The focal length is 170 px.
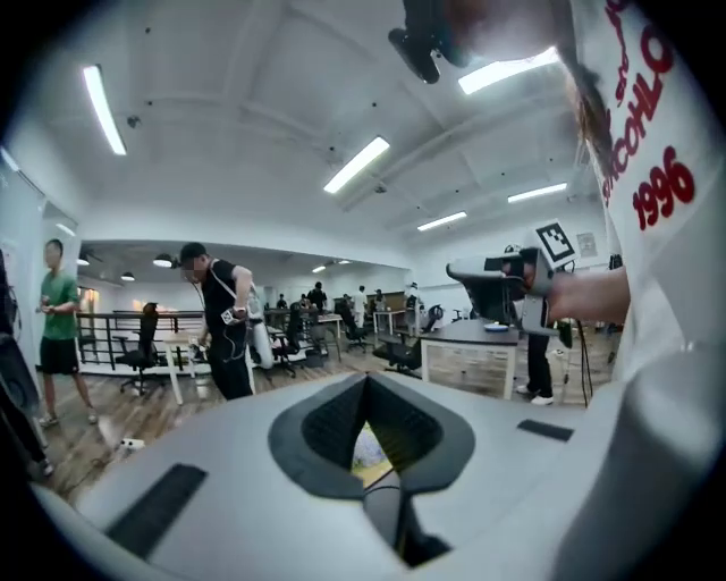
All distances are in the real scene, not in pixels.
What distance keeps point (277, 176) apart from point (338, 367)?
3711mm

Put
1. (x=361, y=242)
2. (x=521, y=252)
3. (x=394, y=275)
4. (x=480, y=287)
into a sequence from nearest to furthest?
(x=521, y=252), (x=480, y=287), (x=361, y=242), (x=394, y=275)

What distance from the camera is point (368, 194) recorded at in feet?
10.542

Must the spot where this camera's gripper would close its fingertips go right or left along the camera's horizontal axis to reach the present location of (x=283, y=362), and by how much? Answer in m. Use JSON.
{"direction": "left", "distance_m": 1.265}

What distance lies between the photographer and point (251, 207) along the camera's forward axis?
257.0cm

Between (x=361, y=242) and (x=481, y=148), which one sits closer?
(x=481, y=148)

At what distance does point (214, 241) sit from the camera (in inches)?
85.34

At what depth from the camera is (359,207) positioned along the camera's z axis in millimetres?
3965

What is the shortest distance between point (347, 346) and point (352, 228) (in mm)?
2849

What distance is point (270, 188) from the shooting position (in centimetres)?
279.6

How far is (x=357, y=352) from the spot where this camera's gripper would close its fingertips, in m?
3.591

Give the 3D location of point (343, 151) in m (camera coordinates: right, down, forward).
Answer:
(-0.351, -2.300, 2.389)

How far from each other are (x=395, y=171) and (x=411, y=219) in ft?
5.923

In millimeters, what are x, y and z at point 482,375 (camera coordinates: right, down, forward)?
(1670, 1217, 1977)

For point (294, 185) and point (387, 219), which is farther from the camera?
point (387, 219)

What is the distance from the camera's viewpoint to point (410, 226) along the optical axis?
475.3cm

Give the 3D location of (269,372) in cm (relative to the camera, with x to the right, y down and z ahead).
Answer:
(-145.5, 129.0, 227.5)

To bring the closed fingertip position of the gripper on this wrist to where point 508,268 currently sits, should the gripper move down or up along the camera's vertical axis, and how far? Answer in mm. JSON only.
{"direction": "up", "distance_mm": 81}

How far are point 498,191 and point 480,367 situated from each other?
3394 mm

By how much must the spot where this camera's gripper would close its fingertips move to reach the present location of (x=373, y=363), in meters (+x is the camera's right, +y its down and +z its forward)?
(0.155, 1.219, 2.653)

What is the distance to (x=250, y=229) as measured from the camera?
256.0cm

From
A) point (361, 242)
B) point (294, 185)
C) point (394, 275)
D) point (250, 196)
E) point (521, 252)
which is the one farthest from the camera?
point (394, 275)

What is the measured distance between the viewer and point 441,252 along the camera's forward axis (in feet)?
16.304

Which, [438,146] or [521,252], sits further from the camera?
[438,146]

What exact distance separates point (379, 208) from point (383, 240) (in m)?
0.991

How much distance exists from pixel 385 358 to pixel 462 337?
3.157 ft

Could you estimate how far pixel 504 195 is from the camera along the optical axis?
2960 mm
